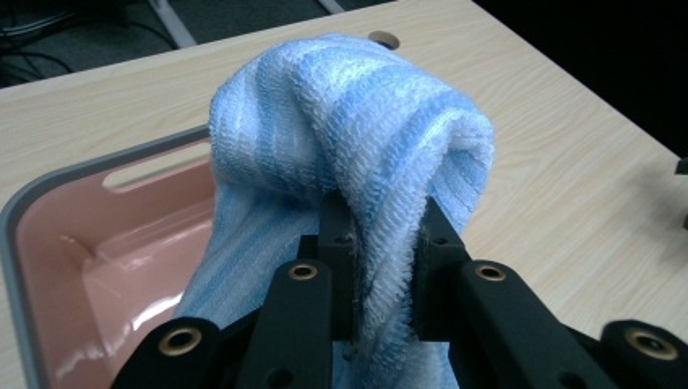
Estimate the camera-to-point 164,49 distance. 1391 millimeters.
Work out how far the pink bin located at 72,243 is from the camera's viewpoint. 262 millimeters.
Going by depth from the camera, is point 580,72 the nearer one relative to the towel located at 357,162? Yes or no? No.
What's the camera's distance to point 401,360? 85 millimeters.
